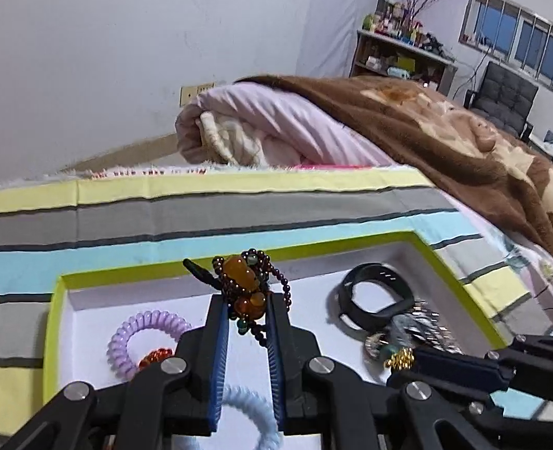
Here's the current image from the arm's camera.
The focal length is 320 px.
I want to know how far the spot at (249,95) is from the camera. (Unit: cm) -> 59.0 cm.
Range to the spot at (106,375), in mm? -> 148 mm.
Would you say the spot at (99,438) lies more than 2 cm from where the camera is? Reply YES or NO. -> YES.
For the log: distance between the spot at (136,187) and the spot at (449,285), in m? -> 0.298 m.
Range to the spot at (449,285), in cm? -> 23.4 cm.
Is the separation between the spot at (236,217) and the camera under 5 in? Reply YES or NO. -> NO.
